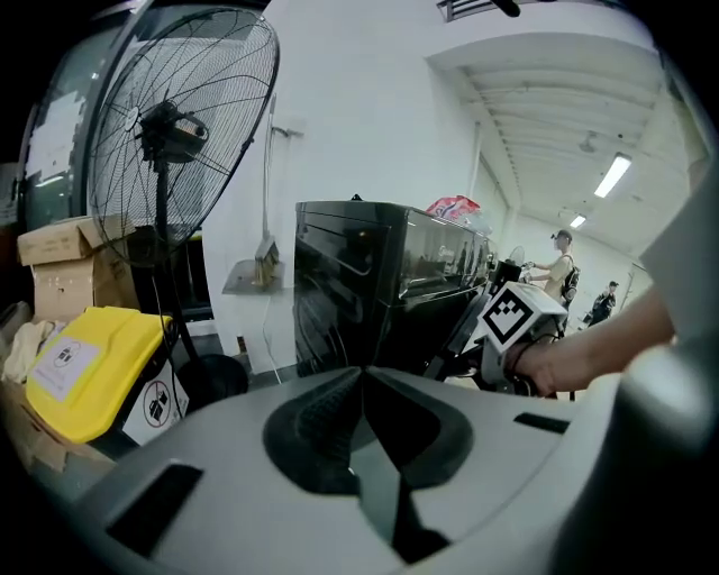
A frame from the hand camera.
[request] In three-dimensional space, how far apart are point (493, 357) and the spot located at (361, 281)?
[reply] 8.6 in
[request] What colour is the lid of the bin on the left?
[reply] Yellow
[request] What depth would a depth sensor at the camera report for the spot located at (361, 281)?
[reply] 10.8 in
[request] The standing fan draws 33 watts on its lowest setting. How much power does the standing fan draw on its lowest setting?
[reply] It draws 33 watts on its lowest setting.
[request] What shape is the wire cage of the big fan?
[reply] Round
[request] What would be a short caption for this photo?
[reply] Gripper's view of a cluttered workshop room
